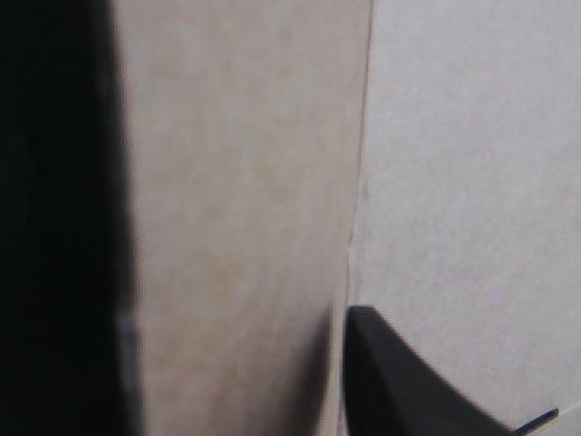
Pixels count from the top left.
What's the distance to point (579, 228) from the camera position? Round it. 0.21 meters.
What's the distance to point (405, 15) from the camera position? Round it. 0.13 meters.
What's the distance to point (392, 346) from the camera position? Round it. 0.10 meters.
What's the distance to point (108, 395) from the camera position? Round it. 0.09 meters.
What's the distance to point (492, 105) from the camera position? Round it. 0.16 meters.
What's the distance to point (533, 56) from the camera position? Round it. 0.17 meters.
